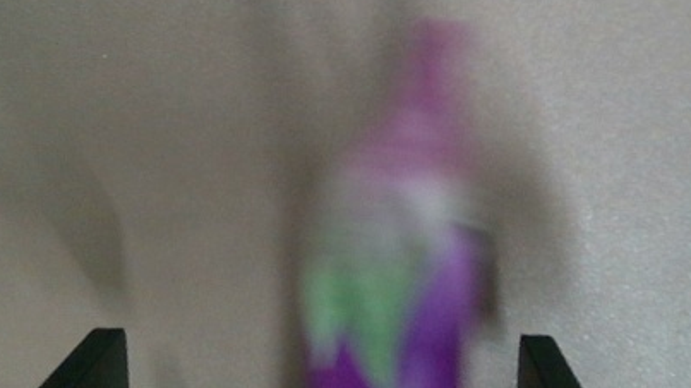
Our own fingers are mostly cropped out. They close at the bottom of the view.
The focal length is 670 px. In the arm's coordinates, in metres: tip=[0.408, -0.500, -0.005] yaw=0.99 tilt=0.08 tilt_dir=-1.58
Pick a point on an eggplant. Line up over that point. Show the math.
Eggplant: pixel (393, 356)
Spot straight below the gripper: (323, 372)
Gap right in the image ≈ 0.017 m
Gap up in the image ≈ 0.012 m
Image right, in the arm's axes = (cos(yaw), sin(yaw)) = (cos(0.99), sin(0.99)) = (0.549, 0.836)
Image up, in the arm's axes = (-sin(yaw), cos(yaw)) = (-0.836, 0.549)
Move = gap right × image right + gap up × image up = 0.017 × (0.549, 0.836) + 0.012 × (-0.836, 0.549) = (-0.001, 0.021) m
Target = tip + move = (0.408, -0.500) + (-0.001, 0.021) = (0.407, -0.479) m
Length of the move = √((-0.001)² + 0.021²) = 0.021 m
Lined up before the move (within 0.02 m)? 0.021 ≥ 0.02, so no
